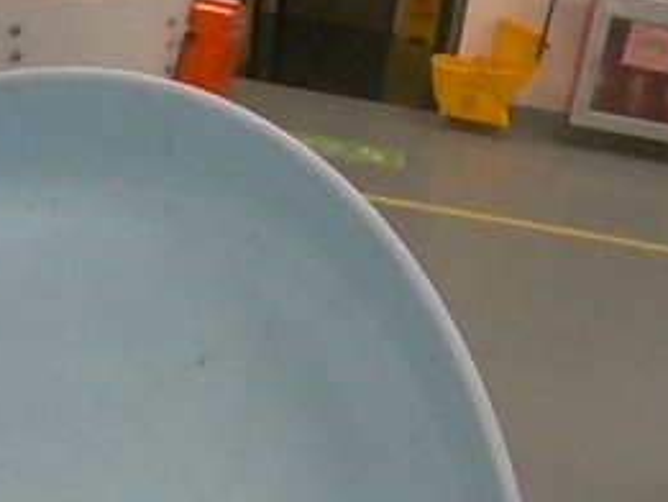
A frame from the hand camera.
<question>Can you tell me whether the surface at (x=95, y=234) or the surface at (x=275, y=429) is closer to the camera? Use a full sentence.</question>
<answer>From the camera's viewpoint, the closer of the surface at (x=95, y=234) and the surface at (x=275, y=429) is the surface at (x=275, y=429).</answer>
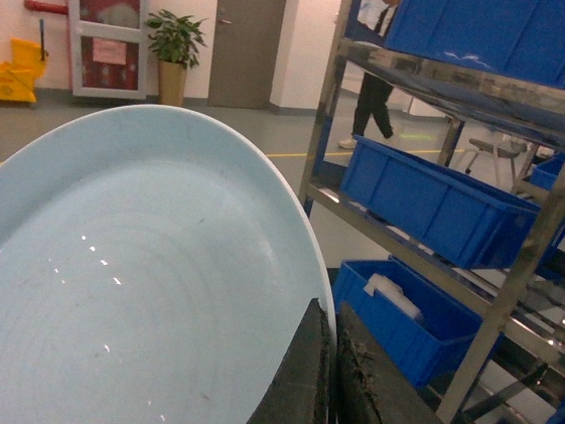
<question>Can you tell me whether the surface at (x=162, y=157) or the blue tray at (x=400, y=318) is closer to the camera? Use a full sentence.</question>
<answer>From the camera's viewpoint, the closer of the surface at (x=162, y=157) and the blue tray at (x=400, y=318) is the surface at (x=162, y=157).</answer>
